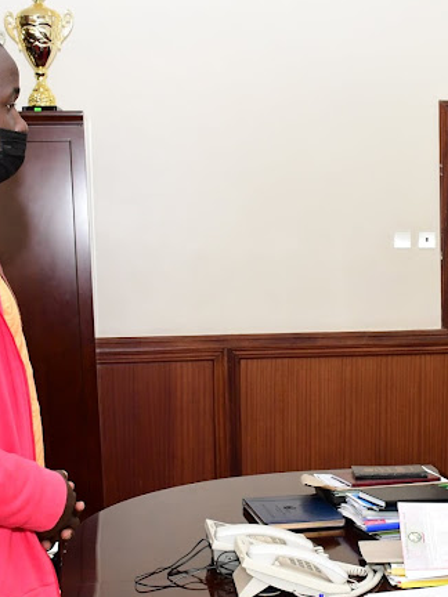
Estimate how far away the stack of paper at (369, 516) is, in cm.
222.3
